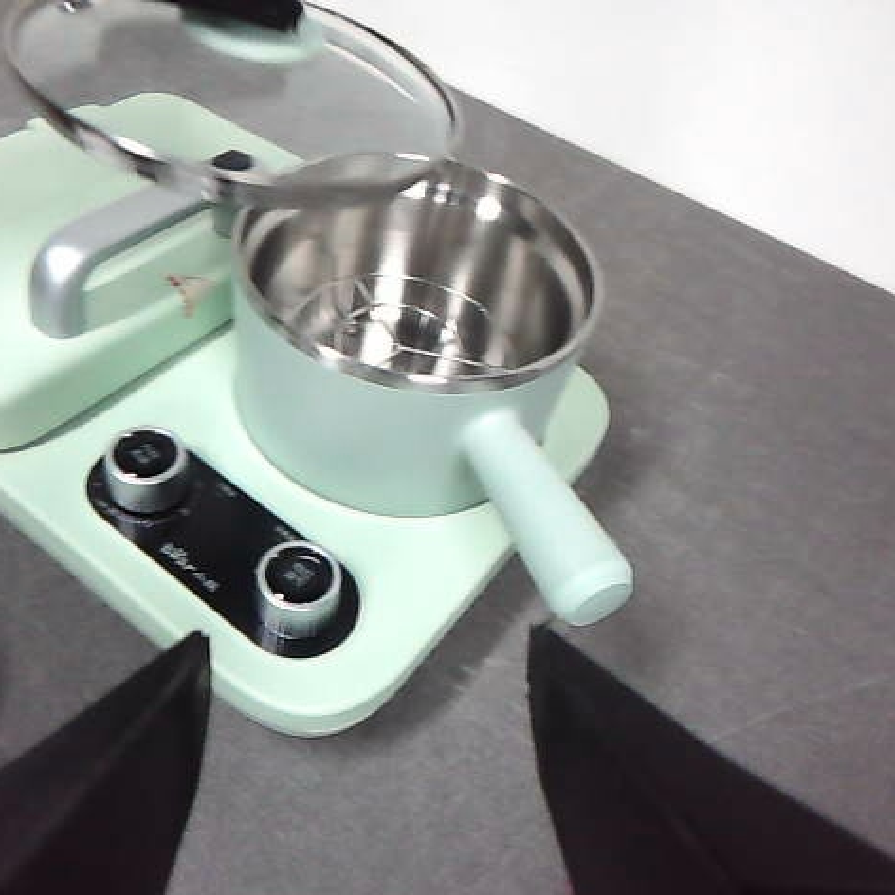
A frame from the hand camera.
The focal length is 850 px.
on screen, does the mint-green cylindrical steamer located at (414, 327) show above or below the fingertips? above
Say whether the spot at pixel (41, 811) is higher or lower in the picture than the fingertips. lower
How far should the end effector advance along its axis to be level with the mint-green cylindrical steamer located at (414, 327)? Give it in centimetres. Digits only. 30.4
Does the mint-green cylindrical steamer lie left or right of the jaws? right
